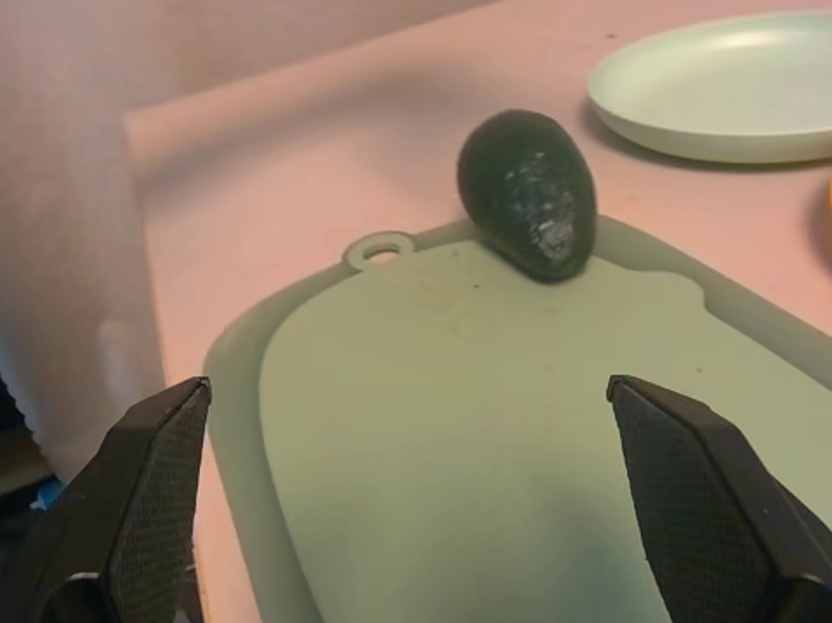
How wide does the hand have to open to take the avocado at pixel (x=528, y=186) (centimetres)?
5.7
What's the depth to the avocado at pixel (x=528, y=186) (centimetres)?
30.6
